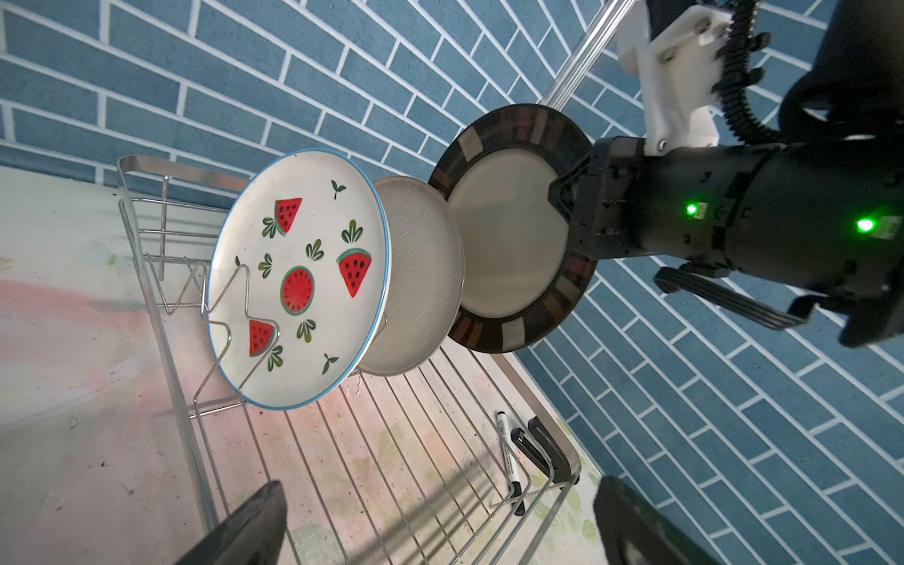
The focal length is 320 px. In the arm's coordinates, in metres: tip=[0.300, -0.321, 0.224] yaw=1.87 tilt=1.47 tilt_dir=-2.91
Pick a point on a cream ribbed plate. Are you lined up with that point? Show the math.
Cream ribbed plate: at (428, 260)
Where the gripper would land if lowered vertically: below the image
Offset right in the image ≈ 0.021 m
Offset up in the image ≈ 0.247 m
Image right, in the arm's axes = (cos(yaw), sin(yaw)) = (cos(1.87), sin(1.87)) = (-0.295, 0.956)
Image up, in the arm's axes = (-sin(yaw), cos(yaw)) = (-0.956, -0.295)
Move = offset right × image right + offset up × image up = 0.021 × (-0.295, 0.956) + 0.247 × (-0.956, -0.295) = (-0.242, -0.053) m
Target = tip + move = (0.300, -0.321) + (-0.242, -0.053) = (0.058, -0.374) m
Length of the move = √((-0.242)² + (-0.053)²) = 0.248 m
Lined up (within 0.02 m)? 0.248 ≥ 0.02, so no
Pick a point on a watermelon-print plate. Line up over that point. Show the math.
Watermelon-print plate: at (306, 228)
Where the gripper would land if lowered vertically: below the image
Offset right in the image ≈ -0.092 m
Offset up in the image ≈ 0.224 m
Image right, in the arm's axes = (cos(yaw), sin(yaw)) = (cos(1.87), sin(1.87)) = (-0.295, 0.956)
Image up, in the arm's axes = (-sin(yaw), cos(yaw)) = (-0.956, -0.295)
Move = offset right × image right + offset up × image up = -0.092 × (-0.295, 0.956) + 0.224 × (-0.956, -0.295) = (-0.187, -0.154) m
Target = tip + move = (0.300, -0.321) + (-0.187, -0.154) = (0.113, -0.475) m
Length of the move = √((-0.187)² + (-0.154)²) = 0.242 m
Lined up to begin with (within 0.02 m)? 0.242 ≥ 0.02, so no
